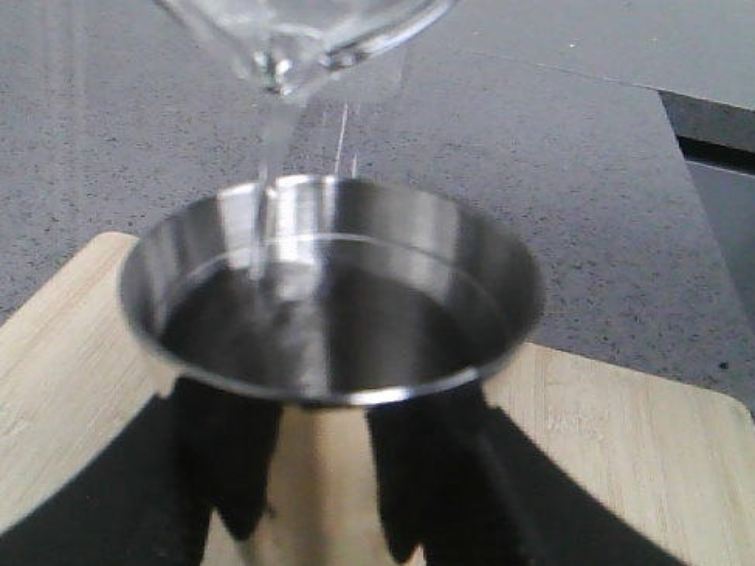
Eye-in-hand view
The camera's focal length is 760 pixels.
Expressed in the hand's own frame, the displacement to the jigger near [393, 296] is 1.0 cm to the right, 2.2 cm up and 0.5 cm back.
